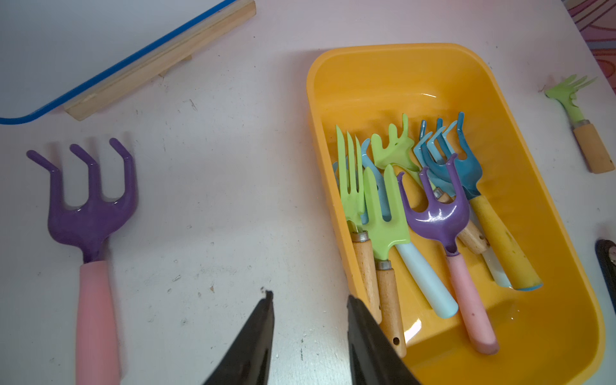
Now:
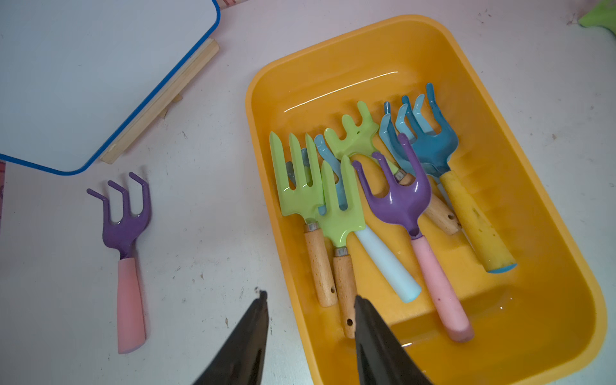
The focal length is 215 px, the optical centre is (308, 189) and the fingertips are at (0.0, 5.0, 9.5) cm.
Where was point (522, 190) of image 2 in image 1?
[542, 219]
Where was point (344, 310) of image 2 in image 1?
[391, 328]
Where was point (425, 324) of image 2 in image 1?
[453, 337]
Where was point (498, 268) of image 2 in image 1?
[529, 287]
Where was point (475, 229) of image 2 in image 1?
[509, 250]
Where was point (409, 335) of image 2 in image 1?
[439, 347]
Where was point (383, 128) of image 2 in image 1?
[418, 145]
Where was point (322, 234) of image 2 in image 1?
[371, 245]
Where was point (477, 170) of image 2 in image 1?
[495, 197]
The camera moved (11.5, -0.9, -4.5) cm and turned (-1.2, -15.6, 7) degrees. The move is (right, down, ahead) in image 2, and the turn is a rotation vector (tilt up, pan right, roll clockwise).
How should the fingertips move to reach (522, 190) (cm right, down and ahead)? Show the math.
In image 1: (542, 219)
Lens distortion: small
Corrected for the turn = (542, 219) rotated by (1.2, 15.6, -7) degrees = (733, 180)
Parallax in x = 733 - 522 = 211 px
Pixels from centre = 733 - 308 = 425 px
Depth = (focal length * move right - pixels from centre * move ahead) / parallax = (215 * 11.5 - 425 * (-4.5)) / 211 = (2472.5 - (-1912.5)) / 211 = 4385 / 211 = 20.8 cm
Right of the camera = (x - centre x) * depth / focal length = (522 - 308) * 20.8 / 215 = 20.7 cm
Down from the camera = (y - centre y) * depth / focal length = (190 - 189) * 20.8 / 215 = 0.1 cm
Offset = (right, down, depth) - fingertips = (20.7, 0.1, 20.8) - (0.0, 5.0, 9.5) = (20.7, -4.9, 11.3) cm
Would the fingertips close on that exact spot? no
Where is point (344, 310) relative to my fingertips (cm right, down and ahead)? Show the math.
In image 1: (391, 328)
Lens distortion: small
Corrected for the turn = (391, 328) rotated by (1.2, 15.6, -7) degrees = (487, 329)
Parallax in x = 487 - 344 = 143 px
Pixels from centre = 487 - 308 = 179 px
Depth = (focal length * move right - pixels from centre * move ahead) / parallax = (215 * 11.5 - 179 * (-4.5)) / 143 = (2472.5 - (-805.5)) / 143 = 3278 / 143 = 22.9 cm
Right of the camera: about 3.9 cm
Down from the camera: about 12.1 cm
Offset = (right, down, depth) - fingertips = (3.9, 12.1, 22.9) - (0.0, 5.0, 9.5) = (3.9, 7.1, 13.4) cm
Would the fingertips close on that exact spot? no
